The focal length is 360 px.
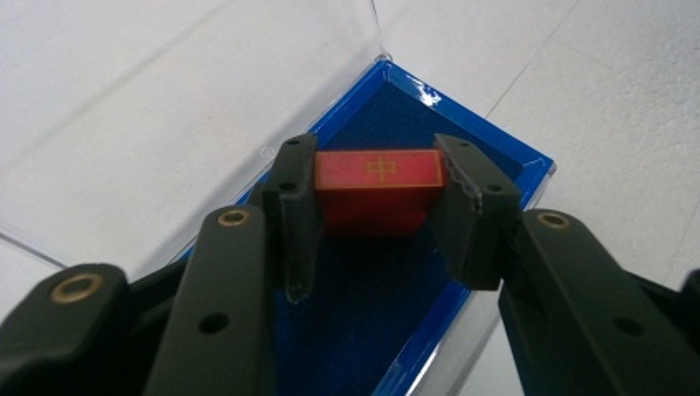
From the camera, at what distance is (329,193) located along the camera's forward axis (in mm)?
82

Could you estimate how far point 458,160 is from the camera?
3.21 inches

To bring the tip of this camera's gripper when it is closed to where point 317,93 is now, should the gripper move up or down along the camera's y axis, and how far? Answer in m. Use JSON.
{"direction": "up", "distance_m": 0.045}

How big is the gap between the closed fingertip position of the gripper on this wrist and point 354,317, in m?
0.04

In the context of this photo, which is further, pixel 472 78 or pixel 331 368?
pixel 472 78

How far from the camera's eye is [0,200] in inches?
5.62

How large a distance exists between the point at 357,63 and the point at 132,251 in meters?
0.13

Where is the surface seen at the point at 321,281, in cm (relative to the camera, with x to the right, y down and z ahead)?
(-1.0, 2.8, 11.9)

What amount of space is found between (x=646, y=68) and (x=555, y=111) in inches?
2.36

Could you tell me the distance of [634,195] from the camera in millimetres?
149

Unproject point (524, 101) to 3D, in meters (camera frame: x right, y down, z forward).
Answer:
(0.082, -0.046, 0.168)

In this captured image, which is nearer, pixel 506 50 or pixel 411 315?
pixel 411 315

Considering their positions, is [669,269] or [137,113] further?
[137,113]

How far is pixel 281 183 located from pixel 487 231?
44 mm

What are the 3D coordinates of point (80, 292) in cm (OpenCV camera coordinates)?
(-4.1, 1.4, 5.3)

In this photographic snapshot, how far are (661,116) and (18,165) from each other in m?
0.29

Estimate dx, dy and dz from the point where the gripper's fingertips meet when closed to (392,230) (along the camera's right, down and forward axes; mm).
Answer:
(9, 15, 8)

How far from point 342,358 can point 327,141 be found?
7.9cm

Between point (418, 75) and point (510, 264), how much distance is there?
0.404 ft

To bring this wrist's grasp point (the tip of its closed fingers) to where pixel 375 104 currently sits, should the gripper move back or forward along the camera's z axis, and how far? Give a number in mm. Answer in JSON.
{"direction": "forward", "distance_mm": 41}

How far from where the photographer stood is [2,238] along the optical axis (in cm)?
13.7

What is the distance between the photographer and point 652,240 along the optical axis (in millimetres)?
141

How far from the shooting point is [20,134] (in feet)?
0.51

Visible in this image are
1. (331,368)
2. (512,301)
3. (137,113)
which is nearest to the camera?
(512,301)

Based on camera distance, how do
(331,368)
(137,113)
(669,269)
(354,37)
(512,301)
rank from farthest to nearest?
(354,37) > (137,113) > (669,269) > (331,368) > (512,301)

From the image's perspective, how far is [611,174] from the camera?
0.503 feet

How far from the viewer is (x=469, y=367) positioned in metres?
0.12
